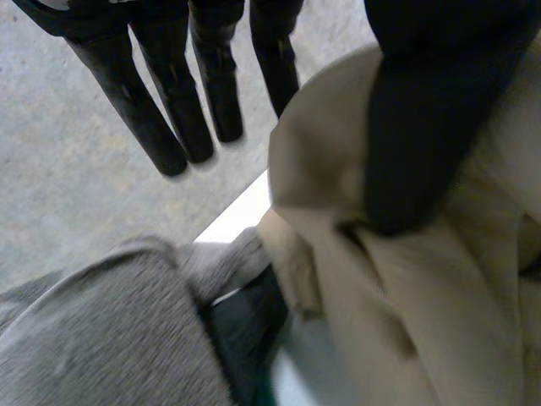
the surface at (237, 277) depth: 0.242 metres
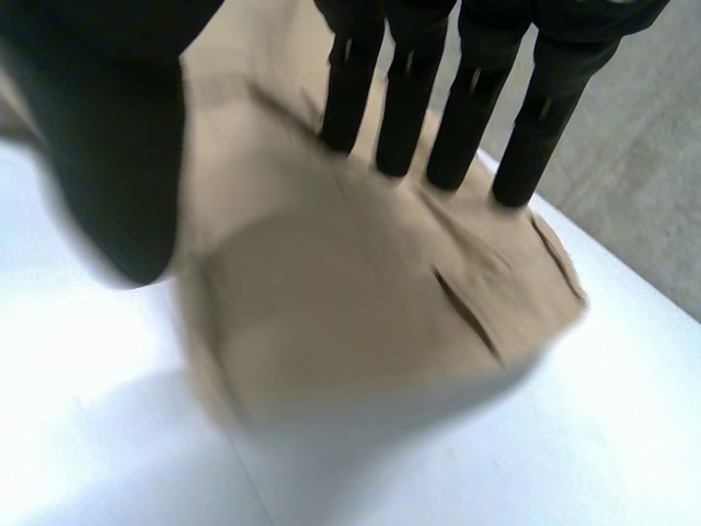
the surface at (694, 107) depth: 0.472 metres
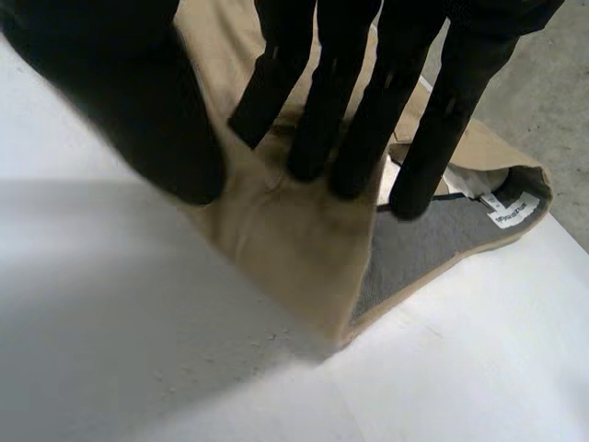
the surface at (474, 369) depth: 0.175 metres
